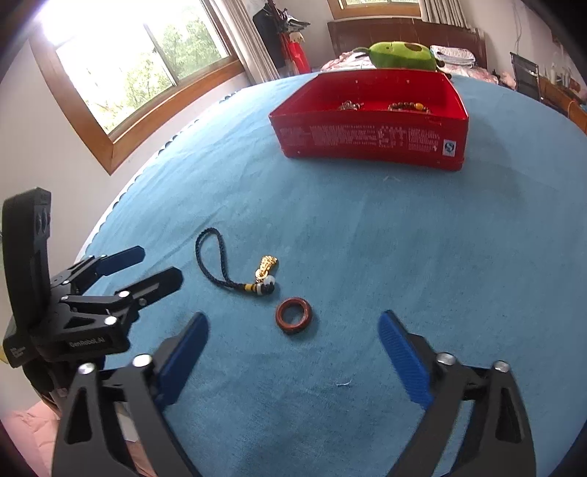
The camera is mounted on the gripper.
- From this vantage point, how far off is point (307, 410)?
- 131 mm.
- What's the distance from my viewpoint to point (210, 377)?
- 164 mm.
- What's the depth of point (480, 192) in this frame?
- 174 mm.
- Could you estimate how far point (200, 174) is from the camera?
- 368 mm.
